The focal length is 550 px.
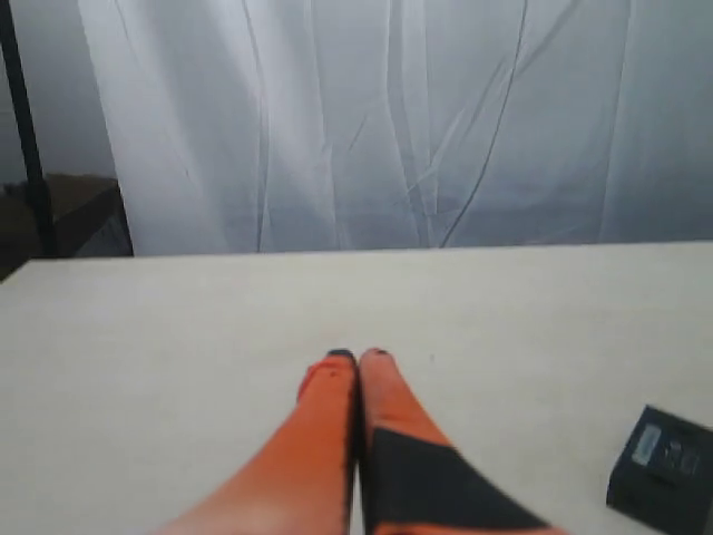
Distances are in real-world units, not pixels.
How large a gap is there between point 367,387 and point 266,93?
71.3 centimetres

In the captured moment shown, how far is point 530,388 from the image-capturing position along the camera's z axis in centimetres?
46.4

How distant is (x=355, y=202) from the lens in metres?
0.835

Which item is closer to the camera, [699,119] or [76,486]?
[76,486]

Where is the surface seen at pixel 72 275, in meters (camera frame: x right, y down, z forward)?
(-0.345, 0.040, 0.678)

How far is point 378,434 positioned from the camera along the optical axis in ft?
0.276

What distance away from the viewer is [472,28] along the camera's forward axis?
28.93 inches

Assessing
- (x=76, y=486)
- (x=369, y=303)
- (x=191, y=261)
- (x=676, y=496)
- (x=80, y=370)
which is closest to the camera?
(x=676, y=496)

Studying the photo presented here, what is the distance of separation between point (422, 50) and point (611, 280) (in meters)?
0.381

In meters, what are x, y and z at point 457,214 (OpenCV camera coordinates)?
(0.158, -0.044, 0.845)

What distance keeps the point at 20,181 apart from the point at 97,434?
22.08 inches

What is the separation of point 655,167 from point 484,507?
2.864 ft

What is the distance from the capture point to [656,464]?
348mm

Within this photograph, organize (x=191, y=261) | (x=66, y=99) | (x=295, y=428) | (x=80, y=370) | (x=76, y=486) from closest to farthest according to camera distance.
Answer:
(x=295, y=428)
(x=76, y=486)
(x=80, y=370)
(x=191, y=261)
(x=66, y=99)

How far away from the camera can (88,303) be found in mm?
613

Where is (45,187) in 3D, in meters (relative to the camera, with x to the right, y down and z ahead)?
(-0.442, -0.079, 0.792)

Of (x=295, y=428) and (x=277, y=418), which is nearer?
(x=295, y=428)

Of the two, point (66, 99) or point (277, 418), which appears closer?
point (277, 418)

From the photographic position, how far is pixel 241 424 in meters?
0.434

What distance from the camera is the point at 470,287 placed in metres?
0.630

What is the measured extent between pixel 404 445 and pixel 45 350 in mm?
549

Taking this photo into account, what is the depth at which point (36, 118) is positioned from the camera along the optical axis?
915 mm

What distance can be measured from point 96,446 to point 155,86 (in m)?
0.497
